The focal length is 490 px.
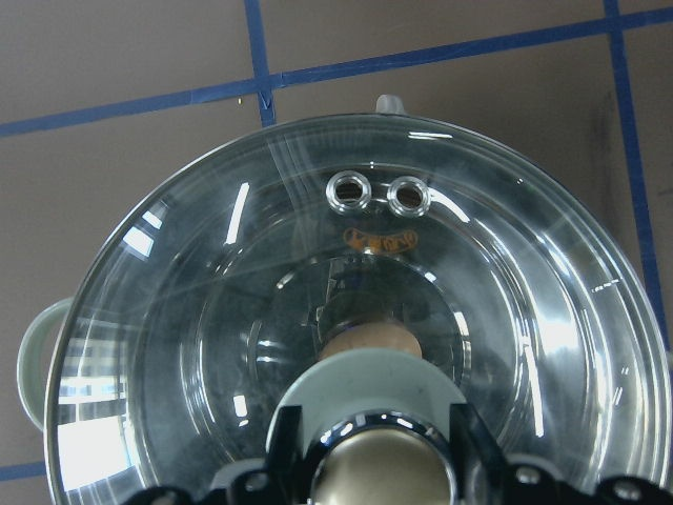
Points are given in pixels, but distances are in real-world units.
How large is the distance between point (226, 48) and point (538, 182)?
0.235m

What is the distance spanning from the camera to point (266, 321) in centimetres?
27.3

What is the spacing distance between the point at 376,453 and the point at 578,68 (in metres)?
0.301

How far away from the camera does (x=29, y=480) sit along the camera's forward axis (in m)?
0.338

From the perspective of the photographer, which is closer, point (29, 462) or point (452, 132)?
point (452, 132)

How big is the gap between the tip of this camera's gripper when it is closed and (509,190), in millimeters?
110

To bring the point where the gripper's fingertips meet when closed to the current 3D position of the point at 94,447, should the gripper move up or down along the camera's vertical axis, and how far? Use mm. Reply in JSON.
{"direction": "down", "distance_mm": 20}

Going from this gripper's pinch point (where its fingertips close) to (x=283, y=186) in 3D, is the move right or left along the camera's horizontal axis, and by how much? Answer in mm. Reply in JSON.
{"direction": "left", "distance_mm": 38}

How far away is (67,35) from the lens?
33.1cm

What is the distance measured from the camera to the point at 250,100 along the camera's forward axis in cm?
33.0

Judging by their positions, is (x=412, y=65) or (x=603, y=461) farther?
(x=412, y=65)

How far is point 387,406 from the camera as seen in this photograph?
0.142m

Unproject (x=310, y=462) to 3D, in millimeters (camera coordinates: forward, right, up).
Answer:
(134, -9, -59)

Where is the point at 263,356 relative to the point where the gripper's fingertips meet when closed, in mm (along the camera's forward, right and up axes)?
(117, -56, -1)

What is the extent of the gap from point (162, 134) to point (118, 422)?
0.655 ft

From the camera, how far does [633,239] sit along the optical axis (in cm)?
32.7

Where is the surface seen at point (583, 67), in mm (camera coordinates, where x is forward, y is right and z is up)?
(325, 161, 122)

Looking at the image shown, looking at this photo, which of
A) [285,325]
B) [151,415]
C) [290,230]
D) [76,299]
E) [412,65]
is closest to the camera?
[76,299]

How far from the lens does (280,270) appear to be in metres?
0.266

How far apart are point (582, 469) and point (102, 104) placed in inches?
13.88

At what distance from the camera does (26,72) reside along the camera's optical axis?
1.089 feet

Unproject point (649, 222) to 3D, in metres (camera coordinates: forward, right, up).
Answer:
(0.327, 0.207, 0.018)

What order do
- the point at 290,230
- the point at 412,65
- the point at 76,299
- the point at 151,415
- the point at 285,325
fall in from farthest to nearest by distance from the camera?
the point at 412,65 → the point at 285,325 → the point at 290,230 → the point at 151,415 → the point at 76,299

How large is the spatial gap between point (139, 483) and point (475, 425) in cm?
15.1

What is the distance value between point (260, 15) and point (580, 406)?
30.1cm

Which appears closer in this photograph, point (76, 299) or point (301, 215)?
point (76, 299)

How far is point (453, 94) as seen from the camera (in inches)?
12.88
